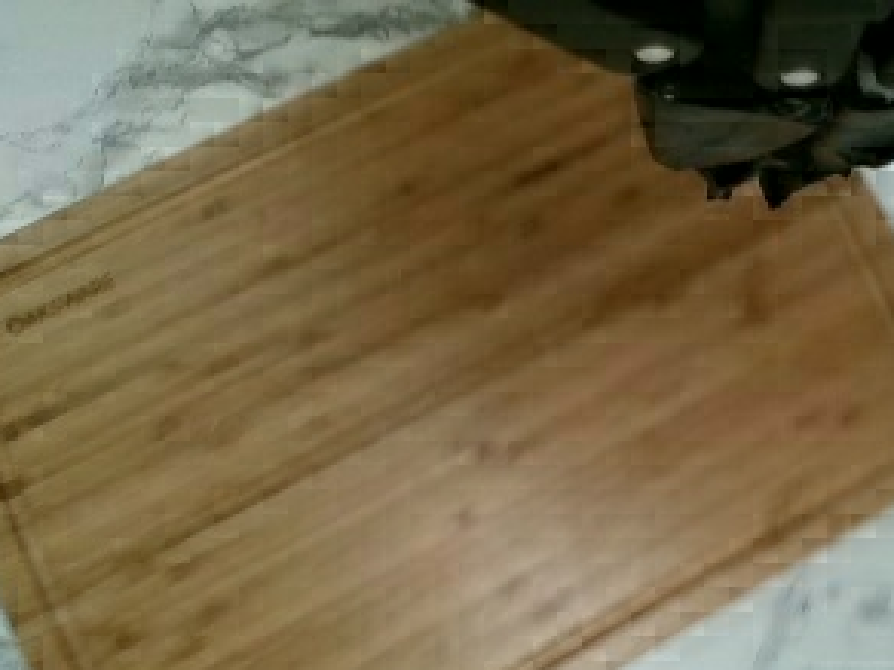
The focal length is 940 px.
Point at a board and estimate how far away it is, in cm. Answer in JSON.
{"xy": [414, 399], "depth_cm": 42.2}
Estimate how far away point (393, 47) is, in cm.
47.2
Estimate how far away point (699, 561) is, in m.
0.415
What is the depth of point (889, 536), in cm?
44.1
